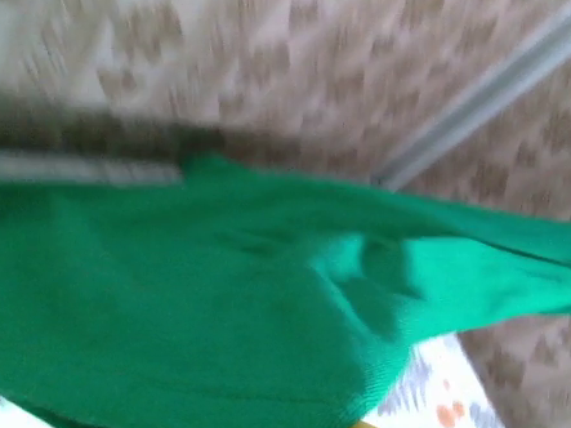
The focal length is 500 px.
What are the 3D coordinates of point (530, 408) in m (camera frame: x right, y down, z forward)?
(0.396, 0.313, 0.774)

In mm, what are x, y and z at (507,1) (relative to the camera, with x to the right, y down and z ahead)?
(279, -266, 641)

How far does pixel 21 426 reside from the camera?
363 mm

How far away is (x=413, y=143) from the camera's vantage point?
894 mm

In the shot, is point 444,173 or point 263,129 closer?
point 263,129

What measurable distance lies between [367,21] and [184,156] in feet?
0.90

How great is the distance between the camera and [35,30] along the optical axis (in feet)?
1.36

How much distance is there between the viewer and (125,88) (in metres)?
0.51

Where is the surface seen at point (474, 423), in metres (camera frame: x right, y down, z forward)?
(0.279, 0.308, 0.708)

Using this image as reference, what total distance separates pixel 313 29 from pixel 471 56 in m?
0.29

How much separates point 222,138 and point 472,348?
21.89 inches

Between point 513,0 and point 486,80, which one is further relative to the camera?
point 486,80

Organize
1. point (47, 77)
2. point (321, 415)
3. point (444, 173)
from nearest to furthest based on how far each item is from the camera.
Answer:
point (321, 415)
point (47, 77)
point (444, 173)

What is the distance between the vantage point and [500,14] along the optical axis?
2.165 ft

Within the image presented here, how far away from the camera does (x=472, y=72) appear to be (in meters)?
0.77

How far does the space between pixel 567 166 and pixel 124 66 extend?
0.64 metres

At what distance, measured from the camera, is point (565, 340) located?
0.74 meters

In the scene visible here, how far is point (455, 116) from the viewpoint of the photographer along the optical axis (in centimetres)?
84.4

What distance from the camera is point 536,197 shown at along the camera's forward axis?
0.78 metres

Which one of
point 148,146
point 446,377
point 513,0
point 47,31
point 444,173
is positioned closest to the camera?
point 47,31

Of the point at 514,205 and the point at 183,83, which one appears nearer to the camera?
the point at 183,83

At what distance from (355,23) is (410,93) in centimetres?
21.4

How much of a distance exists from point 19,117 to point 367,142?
1.708 feet
